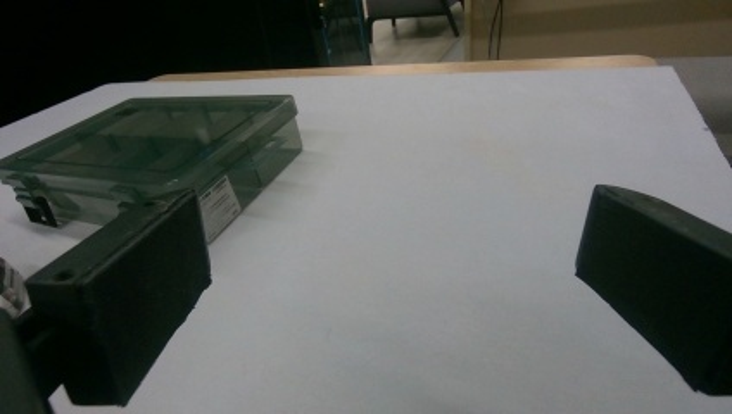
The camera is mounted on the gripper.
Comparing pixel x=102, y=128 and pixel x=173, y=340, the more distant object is pixel x=102, y=128.
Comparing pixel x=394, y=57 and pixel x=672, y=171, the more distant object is pixel x=394, y=57.
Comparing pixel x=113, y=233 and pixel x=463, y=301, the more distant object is pixel x=463, y=301.
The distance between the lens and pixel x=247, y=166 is 0.256 m.
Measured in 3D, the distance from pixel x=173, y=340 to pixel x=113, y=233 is 0.132 m.
